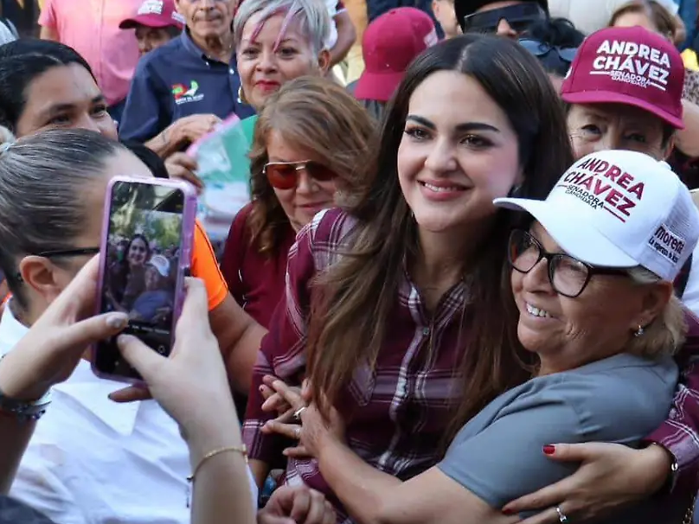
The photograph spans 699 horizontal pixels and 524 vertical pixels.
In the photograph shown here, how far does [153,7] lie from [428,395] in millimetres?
4811

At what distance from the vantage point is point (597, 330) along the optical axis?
2261 mm

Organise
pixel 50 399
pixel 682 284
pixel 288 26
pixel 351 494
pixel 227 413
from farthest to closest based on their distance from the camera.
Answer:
pixel 288 26
pixel 682 284
pixel 351 494
pixel 50 399
pixel 227 413

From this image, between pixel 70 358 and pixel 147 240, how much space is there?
0.19 metres

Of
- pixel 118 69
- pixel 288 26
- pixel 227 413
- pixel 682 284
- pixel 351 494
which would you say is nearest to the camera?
pixel 227 413

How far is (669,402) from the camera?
2257mm

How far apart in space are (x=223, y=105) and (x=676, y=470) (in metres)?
3.69

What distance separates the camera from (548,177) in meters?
2.59

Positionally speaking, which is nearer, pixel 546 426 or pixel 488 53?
pixel 546 426

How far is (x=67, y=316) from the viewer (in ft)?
5.94

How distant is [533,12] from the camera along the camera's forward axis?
4.97 m

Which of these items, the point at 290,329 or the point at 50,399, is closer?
the point at 50,399

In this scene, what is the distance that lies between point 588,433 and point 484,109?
0.68m

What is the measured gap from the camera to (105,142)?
2218 millimetres

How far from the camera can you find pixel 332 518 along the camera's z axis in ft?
8.21

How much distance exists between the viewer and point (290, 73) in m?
4.54

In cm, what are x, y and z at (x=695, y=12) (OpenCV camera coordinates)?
(241, -174, 963)

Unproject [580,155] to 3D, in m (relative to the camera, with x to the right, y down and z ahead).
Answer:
(0.56, -0.26, 3.30)

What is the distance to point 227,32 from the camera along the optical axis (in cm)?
588

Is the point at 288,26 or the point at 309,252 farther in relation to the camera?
the point at 288,26

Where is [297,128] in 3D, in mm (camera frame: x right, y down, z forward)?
(-127, -322, 3283)

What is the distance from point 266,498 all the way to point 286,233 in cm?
92

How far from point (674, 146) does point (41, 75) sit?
188 cm
